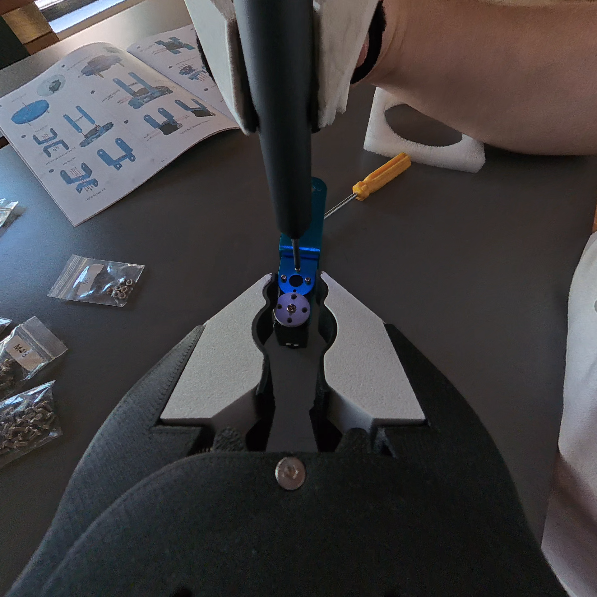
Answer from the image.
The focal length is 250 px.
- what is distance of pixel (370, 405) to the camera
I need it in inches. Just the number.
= 2.6
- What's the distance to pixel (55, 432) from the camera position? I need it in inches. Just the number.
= 6.3
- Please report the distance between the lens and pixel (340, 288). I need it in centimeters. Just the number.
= 11.7
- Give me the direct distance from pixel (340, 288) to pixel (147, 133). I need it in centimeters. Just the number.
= 30.5
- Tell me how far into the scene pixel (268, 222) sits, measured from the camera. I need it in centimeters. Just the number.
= 23.2
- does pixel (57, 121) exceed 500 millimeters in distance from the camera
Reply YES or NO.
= NO
